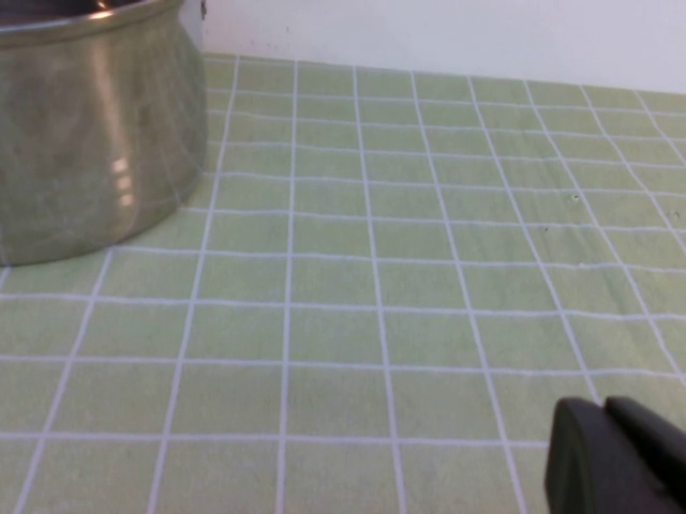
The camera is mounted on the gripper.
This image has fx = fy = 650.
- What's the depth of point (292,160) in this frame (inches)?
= 17
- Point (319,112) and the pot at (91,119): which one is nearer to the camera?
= pot at (91,119)
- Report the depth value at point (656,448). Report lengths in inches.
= 4
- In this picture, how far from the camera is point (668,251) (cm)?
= 40
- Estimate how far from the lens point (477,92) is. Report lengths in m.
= 0.53
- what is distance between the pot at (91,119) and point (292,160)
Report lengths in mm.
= 154
